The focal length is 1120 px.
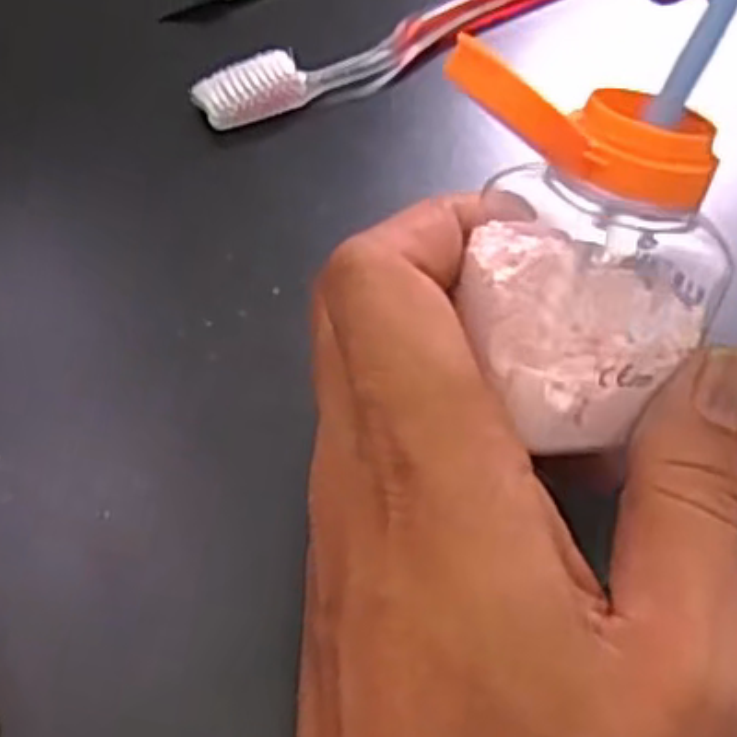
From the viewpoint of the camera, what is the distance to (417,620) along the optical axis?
0.681 feet

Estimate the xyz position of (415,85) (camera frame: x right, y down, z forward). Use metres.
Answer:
(0.016, -0.098, 0.386)

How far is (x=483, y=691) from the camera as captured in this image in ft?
0.66

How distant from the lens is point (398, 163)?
0.38 metres

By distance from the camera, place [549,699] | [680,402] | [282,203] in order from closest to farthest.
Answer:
[549,699]
[680,402]
[282,203]

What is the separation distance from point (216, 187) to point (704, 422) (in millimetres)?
189

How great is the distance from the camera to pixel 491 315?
23.5cm

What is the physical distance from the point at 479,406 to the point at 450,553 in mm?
29

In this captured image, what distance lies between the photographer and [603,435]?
0.784ft

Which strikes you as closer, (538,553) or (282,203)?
(538,553)

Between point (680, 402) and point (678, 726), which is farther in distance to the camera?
point (680, 402)

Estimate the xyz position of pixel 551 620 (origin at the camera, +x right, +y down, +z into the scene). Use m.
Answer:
(0.031, 0.043, 0.203)

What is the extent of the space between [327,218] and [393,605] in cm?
18.1

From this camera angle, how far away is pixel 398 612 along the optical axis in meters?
0.21

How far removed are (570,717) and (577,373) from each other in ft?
0.23

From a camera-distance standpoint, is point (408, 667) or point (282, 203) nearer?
point (408, 667)

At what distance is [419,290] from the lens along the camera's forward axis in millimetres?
226

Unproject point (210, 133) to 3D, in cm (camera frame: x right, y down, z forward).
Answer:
(-5.3, -8.0, 37.2)

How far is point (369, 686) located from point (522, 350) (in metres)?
0.07

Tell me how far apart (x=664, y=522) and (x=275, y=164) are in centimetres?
19.9

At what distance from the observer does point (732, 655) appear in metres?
0.21

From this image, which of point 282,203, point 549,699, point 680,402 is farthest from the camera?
point 282,203

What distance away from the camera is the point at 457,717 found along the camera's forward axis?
20.3cm
